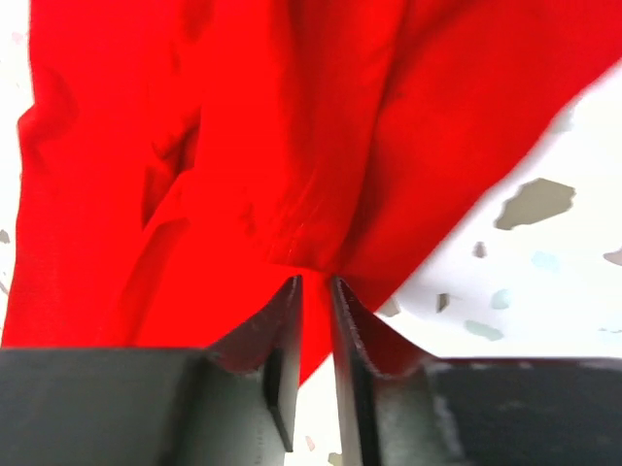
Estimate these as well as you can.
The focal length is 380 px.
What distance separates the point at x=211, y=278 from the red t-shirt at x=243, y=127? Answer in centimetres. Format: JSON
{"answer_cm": 8.6}
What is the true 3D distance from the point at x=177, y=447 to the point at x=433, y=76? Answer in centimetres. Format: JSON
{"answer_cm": 12.5}
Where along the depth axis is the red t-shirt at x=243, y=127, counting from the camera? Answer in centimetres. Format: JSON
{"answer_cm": 15.1}
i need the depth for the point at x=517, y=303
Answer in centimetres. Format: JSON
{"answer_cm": 13.8}
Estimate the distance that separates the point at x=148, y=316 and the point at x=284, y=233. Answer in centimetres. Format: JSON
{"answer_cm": 12.3}
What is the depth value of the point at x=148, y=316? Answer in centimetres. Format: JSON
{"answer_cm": 23.0}
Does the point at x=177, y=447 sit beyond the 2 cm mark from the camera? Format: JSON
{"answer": true}
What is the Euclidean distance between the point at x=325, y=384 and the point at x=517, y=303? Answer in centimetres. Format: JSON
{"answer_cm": 10.3}
